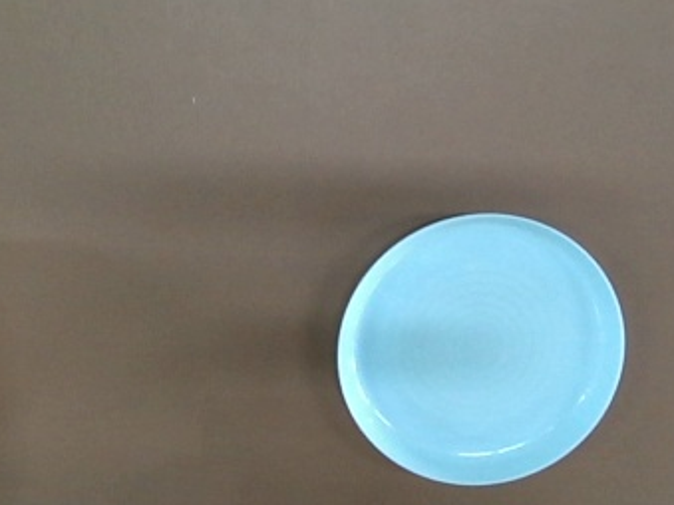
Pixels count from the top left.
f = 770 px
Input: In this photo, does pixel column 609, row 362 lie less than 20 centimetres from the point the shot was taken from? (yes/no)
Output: no
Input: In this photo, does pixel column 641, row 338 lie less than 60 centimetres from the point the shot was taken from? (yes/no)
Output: yes
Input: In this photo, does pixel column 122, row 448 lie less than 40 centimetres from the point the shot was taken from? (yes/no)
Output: no
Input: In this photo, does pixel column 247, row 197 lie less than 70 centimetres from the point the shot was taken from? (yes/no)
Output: yes
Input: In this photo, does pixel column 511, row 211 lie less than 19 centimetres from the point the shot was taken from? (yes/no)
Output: no
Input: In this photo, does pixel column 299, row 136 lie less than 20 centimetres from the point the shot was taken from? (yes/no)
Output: no
